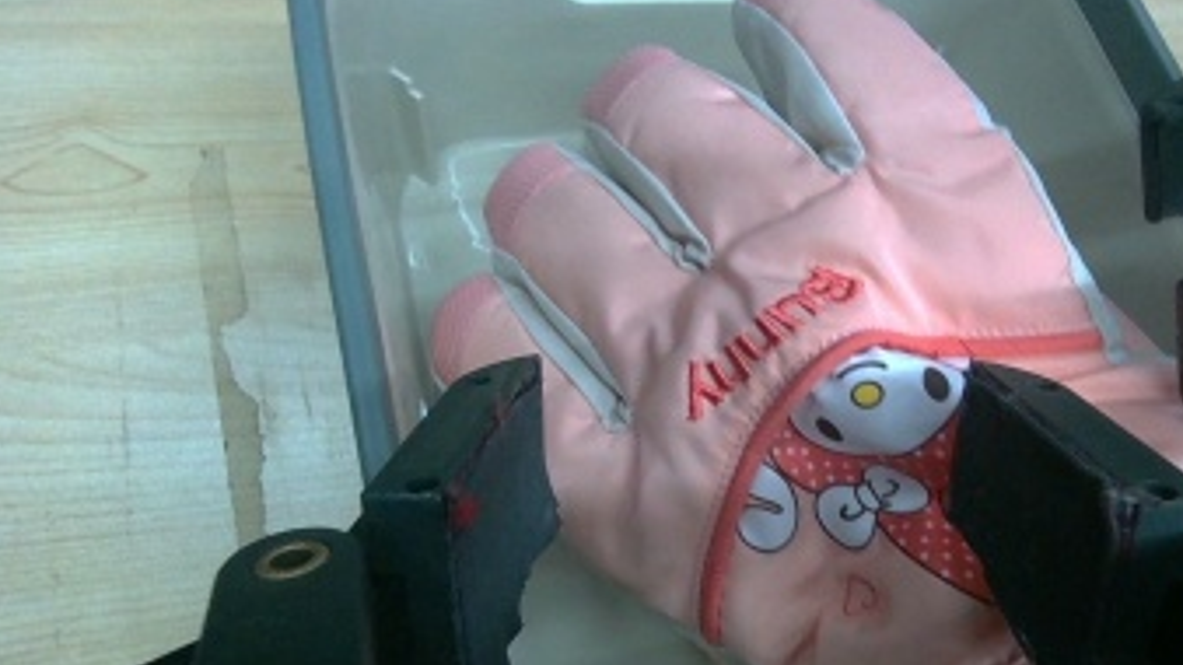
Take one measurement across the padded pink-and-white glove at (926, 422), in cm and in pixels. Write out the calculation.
Actual size ≈ 7.2 cm
Edge pixels: (717, 646), (1078, 261)
Size in the image = sqrt((1078 - 717)^2 + (646 - 261)^2) = 528 px
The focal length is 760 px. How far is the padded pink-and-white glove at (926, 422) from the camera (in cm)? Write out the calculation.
Depth = focal length * actual size / size in the image = 760 * 7.2 / 528 = 10.4 cm
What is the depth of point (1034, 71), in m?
0.214
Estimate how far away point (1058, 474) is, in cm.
7.4
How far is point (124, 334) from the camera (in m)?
0.185
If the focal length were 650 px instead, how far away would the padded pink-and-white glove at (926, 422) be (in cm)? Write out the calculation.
Depth = focal length * actual size / size in the image = 650 * 7.2 / 528 = 8.9 cm
